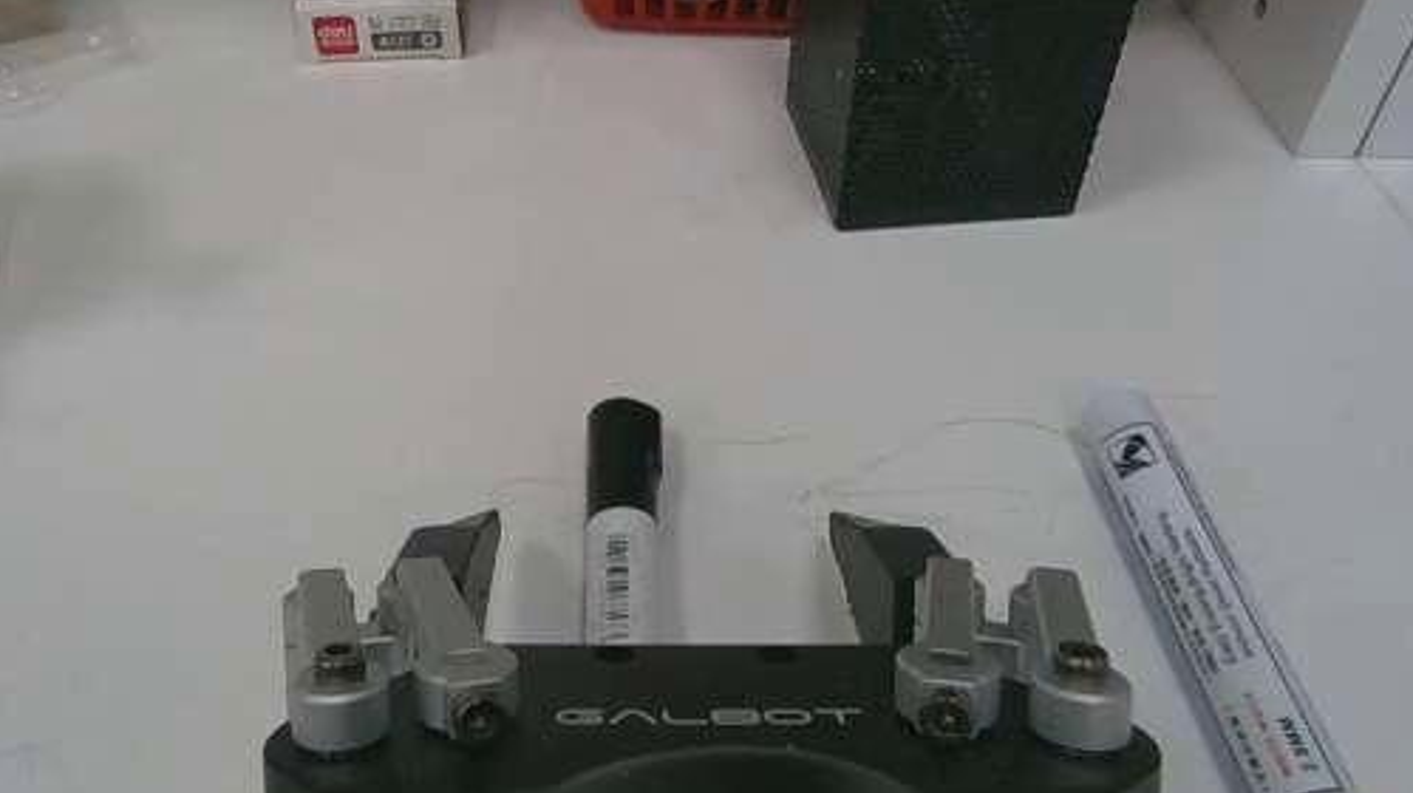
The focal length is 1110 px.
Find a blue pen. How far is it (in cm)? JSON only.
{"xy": [1272, 740], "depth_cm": 19.4}
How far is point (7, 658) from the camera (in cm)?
21.6
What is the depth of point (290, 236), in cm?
31.8
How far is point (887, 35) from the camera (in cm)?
27.9
